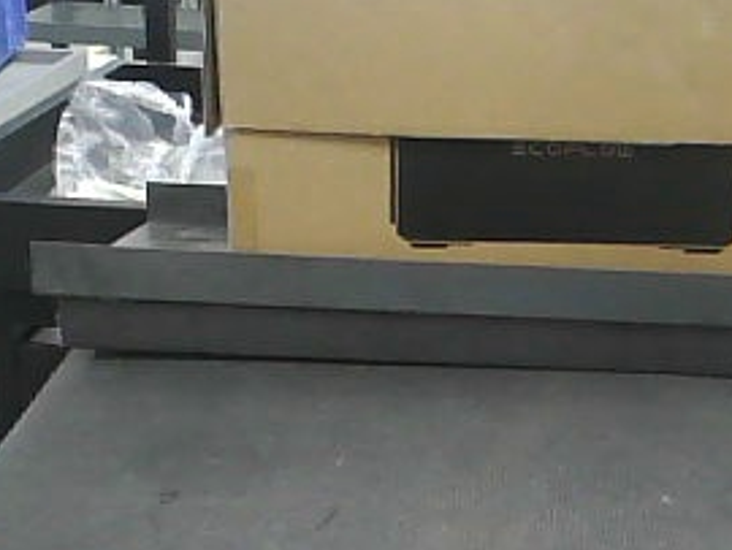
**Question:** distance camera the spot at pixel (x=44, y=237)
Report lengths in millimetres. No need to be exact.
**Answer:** 1291

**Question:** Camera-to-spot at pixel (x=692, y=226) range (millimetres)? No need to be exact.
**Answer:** 893

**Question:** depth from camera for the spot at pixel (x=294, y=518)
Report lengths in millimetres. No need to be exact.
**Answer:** 739

